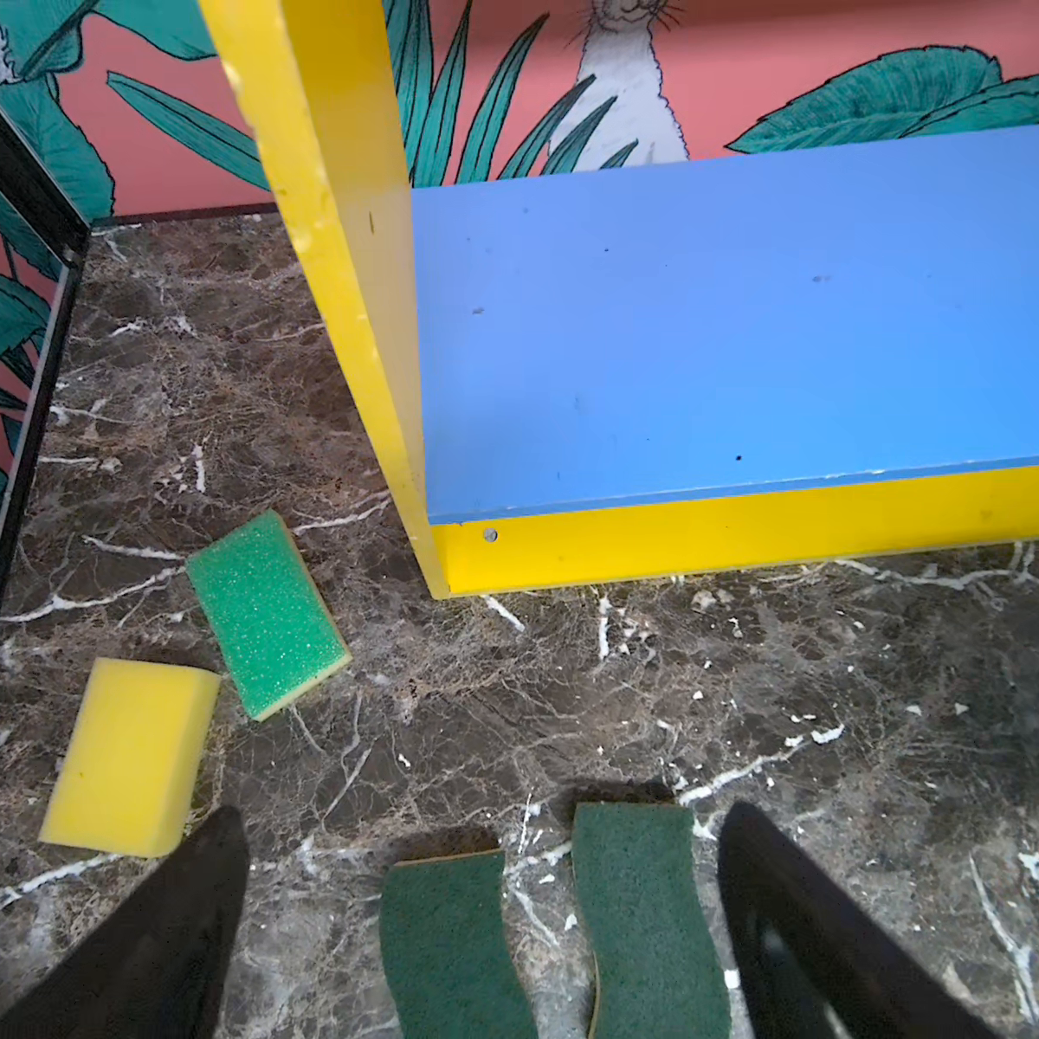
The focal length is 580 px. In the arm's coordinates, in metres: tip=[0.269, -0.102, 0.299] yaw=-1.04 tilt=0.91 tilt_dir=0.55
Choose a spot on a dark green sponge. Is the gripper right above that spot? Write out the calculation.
Dark green sponge: at (664, 997)
Where the gripper would land: (484, 809)
Offset right in the picture ~ 0.092 m
Offset up in the picture ~ -0.082 m
Picture right, in the arm's axes = (cos(yaw), sin(yaw)) = (cos(-1.04), sin(-1.04)) = (0.506, -0.862)
Picture up, in the arm's axes = (-sin(yaw), cos(yaw)) = (0.862, 0.506)
Move = offset right * picture right + offset up * picture up = 0.092 * (0.506, -0.862) + (-0.082) * (0.862, 0.506) = (-0.024, -0.121) m
New position = tip + move = (0.269, -0.102) + (-0.024, -0.121) = (0.245, -0.223) m
Distance to move = sqrt((-0.024)**2 + (-0.121)**2) = 0.123 m
Lined up (within 0.02 m)? 0.123 >= 0.02, so no
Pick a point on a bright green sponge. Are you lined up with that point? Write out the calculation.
Bright green sponge: at (283, 647)
Where the gripper would land: (484, 809)
Offset right in the picture ~ -0.129 m
Offset up in the picture ~ 0.091 m
Picture right, in the arm's axes = (cos(yaw), sin(yaw)) = (cos(-1.04), sin(-1.04)) = (0.506, -0.862)
Picture up, in the arm's axes = (-sin(yaw), cos(yaw)) = (0.862, 0.506)
Move = offset right * picture right + offset up * picture up = -0.129 * (0.506, -0.862) + 0.091 * (0.862, 0.506) = (0.013, 0.157) m
New position = tip + move = (0.269, -0.102) + (0.013, 0.157) = (0.282, 0.055) m
Distance to move = sqrt(0.013**2 + 0.157**2) = 0.158 m
Lined up (within 0.02 m)? 0.158 >= 0.02, so no
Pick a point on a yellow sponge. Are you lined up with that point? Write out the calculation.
Yellow sponge: at (122, 795)
Where the gripper would land: (484, 809)
Offset right in the picture ~ -0.211 m
Offset up in the picture ~ 0.009 m
Picture right, in the arm's axes = (cos(yaw), sin(yaw)) = (cos(-1.04), sin(-1.04)) = (0.506, -0.862)
Picture up, in the arm's axes = (-sin(yaw), cos(yaw)) = (0.862, 0.506)
Move = offset right * picture right + offset up * picture up = -0.211 * (0.506, -0.862) + 0.009 * (0.862, 0.506) = (-0.099, 0.186) m
New position = tip + move = (0.269, -0.102) + (-0.099, 0.186) = (0.170, 0.084) m
Distance to move = sqrt((-0.099)**2 + 0.186**2) = 0.211 m
Lined up (within 0.02 m)? 0.211 >= 0.02, so no
